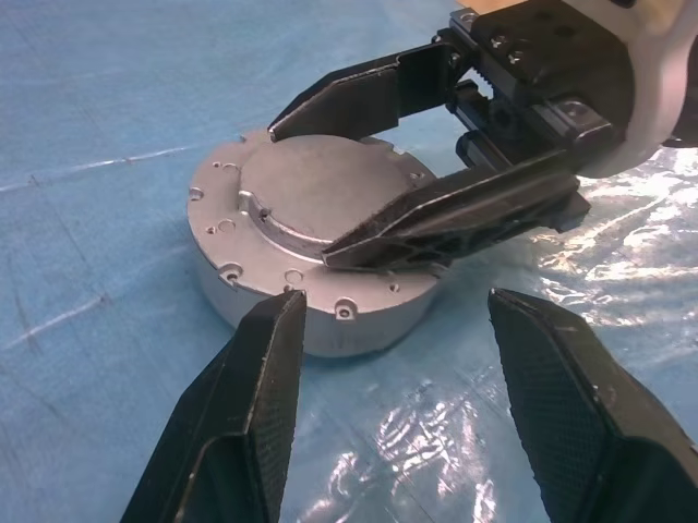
Point x=48, y=315 further away than point x=682, y=31? (yes/no)
Yes
From where this photo was taken, how far away is point x=432, y=56?
14.7 centimetres
Which of point x=401, y=275 or point x=386, y=44 is the shorter distance from the camera?
Point x=401, y=275
How far is point x=288, y=440 from point x=401, y=275?
6.1 centimetres
Depth of point x=388, y=338 from the viewer?
14.0 centimetres
Can you tell how far point x=288, y=440 is from the camera?
8.4 centimetres
Distance from point x=682, y=31 to point x=386, y=44?
23.8 centimetres
Tell me the distance between point x=388, y=338 and point x=432, y=56.
9.8 centimetres
